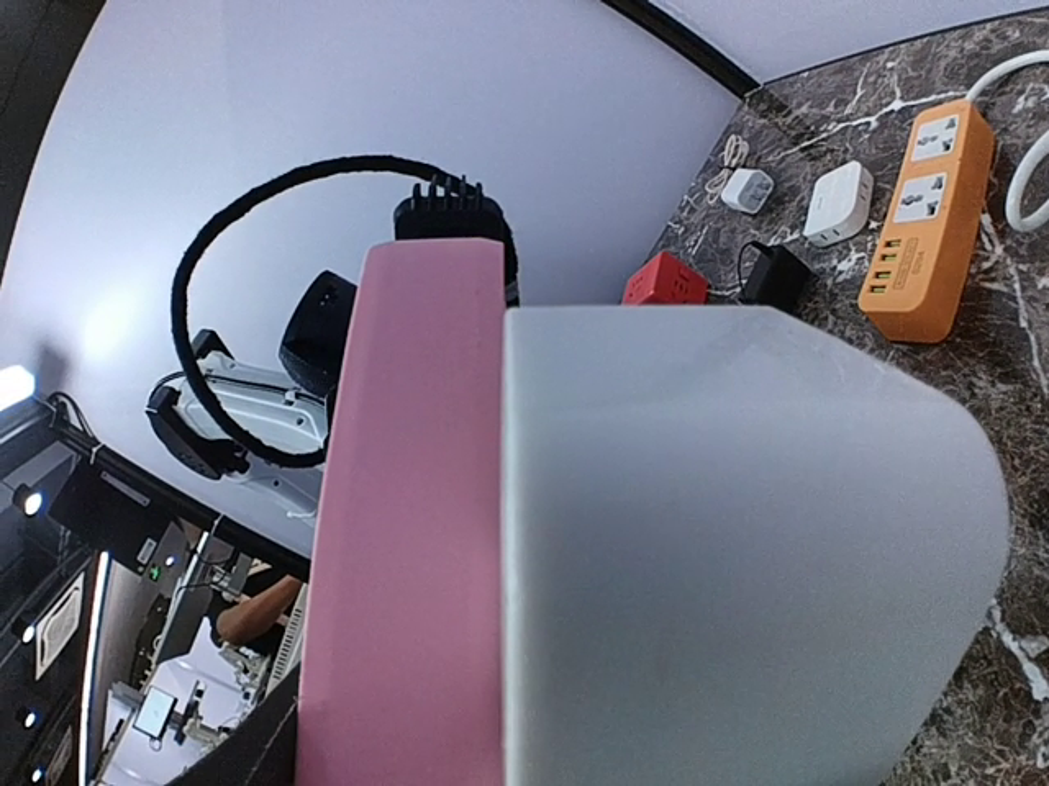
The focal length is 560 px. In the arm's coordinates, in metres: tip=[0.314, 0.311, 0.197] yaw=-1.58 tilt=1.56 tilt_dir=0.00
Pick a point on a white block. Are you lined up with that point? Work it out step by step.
White block: at (722, 557)
Where the gripper would land if lowered straight down: (932, 766)
Gap right in the image ~ 0.054 m (measured parallel to the ground, though from here the point appears left of the landing spot)
Gap up in the image ~ -0.023 m (measured parallel to the ground, though from here the point appears above the landing spot)
Image right, in the arm's axes = (cos(yaw), sin(yaw)) = (cos(-1.58), sin(-1.58)) = (-0.009, -1.000)
Image up, in the arm's axes = (-sin(yaw), cos(yaw)) = (1.000, -0.009)
Move = gap right * image right + gap up * image up = 0.054 * (-0.009, -1.000) + (-0.023) * (1.000, -0.009) = (-0.023, -0.054) m
Target = tip + move = (0.314, 0.311) + (-0.023, -0.054) = (0.291, 0.257) m
Distance to move = sqrt((-0.023)**2 + (-0.054)**2) = 0.059 m
Lined up (within 0.02 m)? 0.059 >= 0.02, so no
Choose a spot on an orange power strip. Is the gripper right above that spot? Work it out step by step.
Orange power strip: at (925, 223)
Where the gripper would land if lowered straight down: (932, 766)
Gap right in the image ~ 0.174 m
Gap up in the image ~ 0.195 m
Image right, in the arm's axes = (cos(yaw), sin(yaw)) = (cos(-1.58), sin(-1.58)) = (-0.009, -1.000)
Image up, in the arm's axes = (-sin(yaw), cos(yaw)) = (1.000, -0.009)
Move = gap right * image right + gap up * image up = 0.174 * (-0.009, -1.000) + 0.195 * (1.000, -0.009) = (0.193, -0.176) m
Target = tip + move = (0.314, 0.311) + (0.193, -0.176) = (0.507, 0.135) m
Distance to move = sqrt(0.193**2 + (-0.176)**2) = 0.261 m
Lined up (within 0.02 m)? 0.261 >= 0.02, so no
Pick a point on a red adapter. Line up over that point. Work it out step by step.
Red adapter: at (664, 284)
Where the gripper would land if lowered straight down: (932, 766)
Gap right in the image ~ 0.039 m (measured parallel to the ground, though from here the point appears left of the landing spot)
Gap up in the image ~ 0.424 m
Image right, in the arm's axes = (cos(yaw), sin(yaw)) = (cos(-1.58), sin(-1.58)) = (-0.009, -1.000)
Image up, in the arm's axes = (-sin(yaw), cos(yaw)) = (1.000, -0.009)
Move = gap right * image right + gap up * image up = 0.039 * (-0.009, -1.000) + 0.424 * (1.000, -0.009) = (0.424, -0.043) m
Target = tip + move = (0.314, 0.311) + (0.424, -0.043) = (0.738, 0.268) m
Distance to move = sqrt(0.424**2 + (-0.043)**2) = 0.426 m
Lined up to begin with (within 0.02 m)? 0.426 >= 0.02, so no
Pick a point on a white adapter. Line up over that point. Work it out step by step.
White adapter: at (840, 200)
Where the gripper would land if lowered straight down: (932, 766)
Gap right in the image ~ 0.179 m (measured parallel to the ground, though from here the point appears left of the landing spot)
Gap up in the image ~ 0.312 m
Image right, in the arm's axes = (cos(yaw), sin(yaw)) = (cos(-1.58), sin(-1.58)) = (-0.009, -1.000)
Image up, in the arm's axes = (-sin(yaw), cos(yaw)) = (1.000, -0.009)
Move = gap right * image right + gap up * image up = 0.179 * (-0.009, -1.000) + 0.312 * (1.000, -0.009) = (0.310, -0.182) m
Target = tip + move = (0.314, 0.311) + (0.310, -0.182) = (0.624, 0.129) m
Distance to move = sqrt(0.310**2 + (-0.182)**2) = 0.359 m
Lined up to begin with (within 0.02 m)? 0.359 >= 0.02, so no
